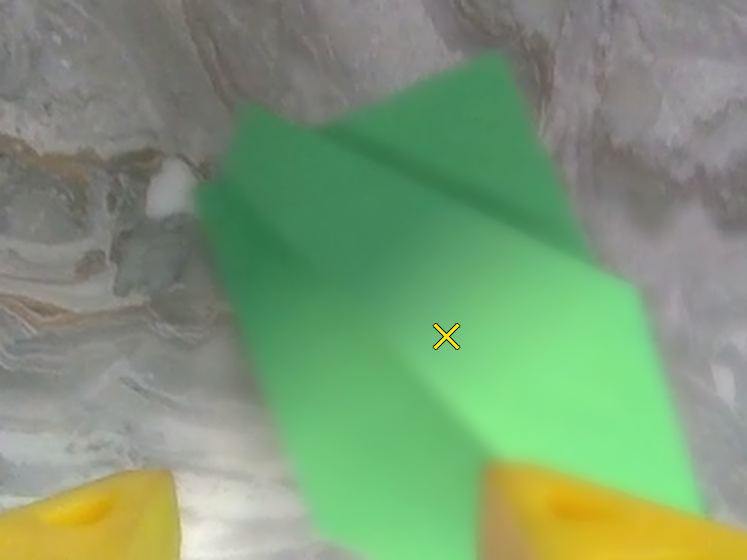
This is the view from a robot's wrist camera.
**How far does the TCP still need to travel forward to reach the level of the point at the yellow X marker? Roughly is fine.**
4 inches or so.

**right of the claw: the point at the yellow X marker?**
Yes

